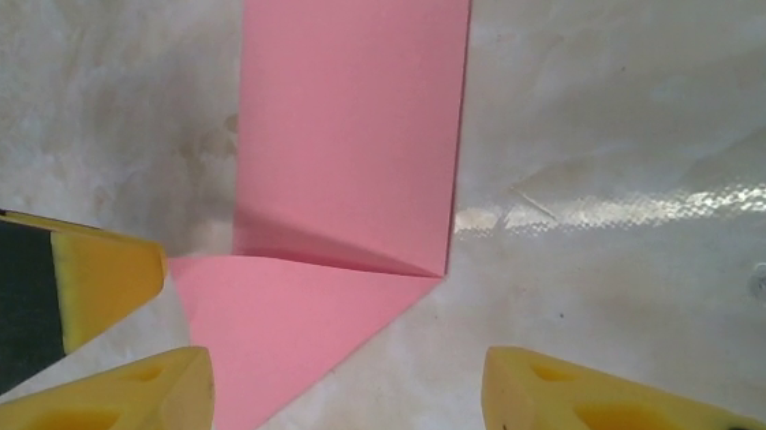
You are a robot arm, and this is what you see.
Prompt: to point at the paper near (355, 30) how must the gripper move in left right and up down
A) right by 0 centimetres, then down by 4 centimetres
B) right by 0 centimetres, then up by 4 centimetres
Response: B) right by 0 centimetres, then up by 4 centimetres

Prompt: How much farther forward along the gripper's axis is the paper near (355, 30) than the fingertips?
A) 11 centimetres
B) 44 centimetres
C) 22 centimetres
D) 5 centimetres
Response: A) 11 centimetres

